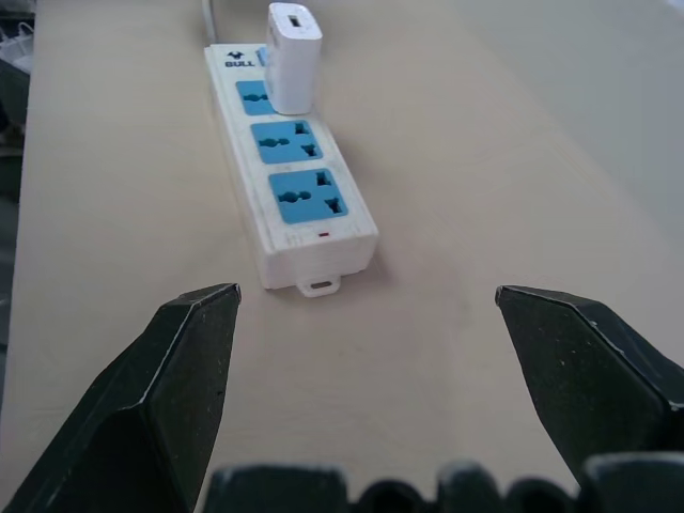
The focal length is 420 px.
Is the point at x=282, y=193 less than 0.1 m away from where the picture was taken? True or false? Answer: False
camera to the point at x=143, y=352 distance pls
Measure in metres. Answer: Depth: 0.065 m.
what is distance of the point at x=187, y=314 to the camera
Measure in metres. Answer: Around 0.074 m.
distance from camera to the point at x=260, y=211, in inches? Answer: 7.6 in from the camera.
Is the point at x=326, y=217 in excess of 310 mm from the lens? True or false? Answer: False
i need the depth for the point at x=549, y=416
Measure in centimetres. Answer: About 8.1 cm from the camera.
